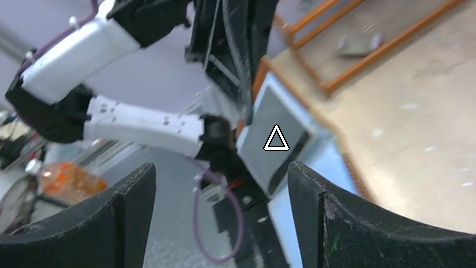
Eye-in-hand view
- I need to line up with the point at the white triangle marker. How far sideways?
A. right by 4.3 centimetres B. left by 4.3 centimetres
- A
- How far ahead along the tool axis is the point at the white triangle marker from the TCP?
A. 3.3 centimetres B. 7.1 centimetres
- B
